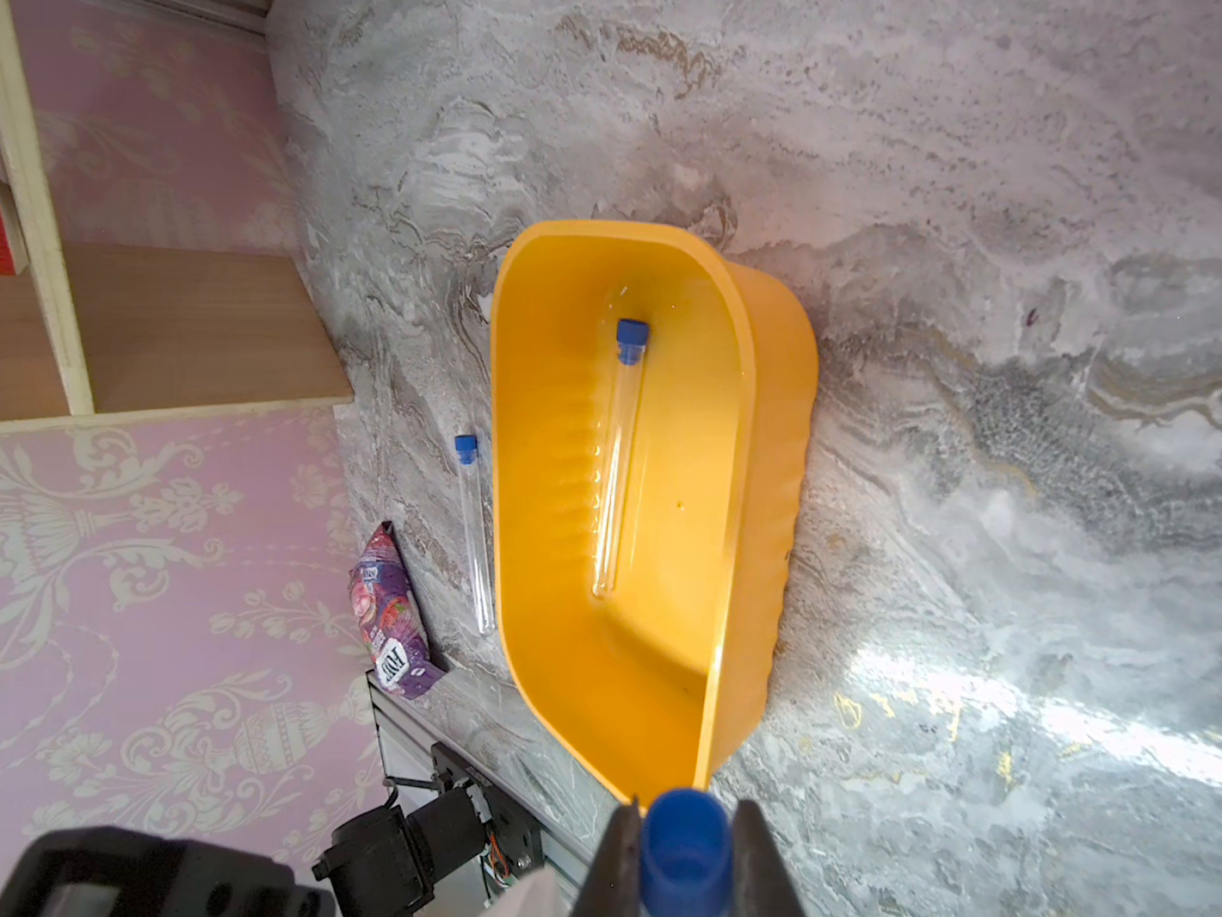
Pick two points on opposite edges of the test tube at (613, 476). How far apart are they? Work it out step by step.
Actual size ≈ 15.9 cm
Edge pixels: (598, 596), (634, 321)
Size in the image = sqrt((634 - 598)^2 + (596 - 321)^2) = 277 px
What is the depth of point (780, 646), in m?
0.285
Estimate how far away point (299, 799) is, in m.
0.752
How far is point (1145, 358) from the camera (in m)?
0.170
